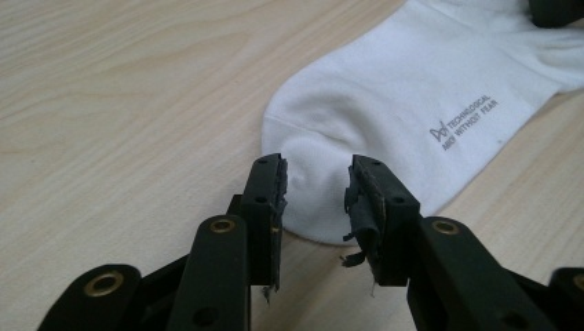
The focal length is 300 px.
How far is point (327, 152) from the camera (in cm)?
10.3
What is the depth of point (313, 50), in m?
0.148
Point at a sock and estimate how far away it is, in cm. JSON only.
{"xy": [419, 98], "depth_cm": 12.0}
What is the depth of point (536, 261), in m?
0.109
